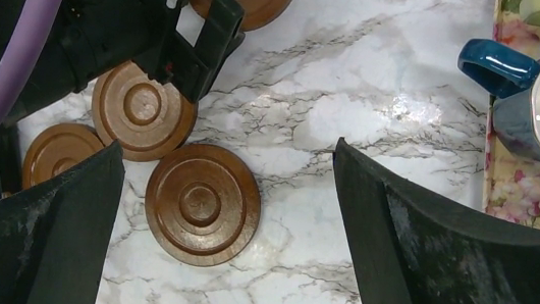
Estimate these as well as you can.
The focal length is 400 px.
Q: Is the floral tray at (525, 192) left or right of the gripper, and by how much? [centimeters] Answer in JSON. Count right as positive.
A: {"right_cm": 22.1}
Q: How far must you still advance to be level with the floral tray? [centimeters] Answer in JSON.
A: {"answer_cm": 5.9}
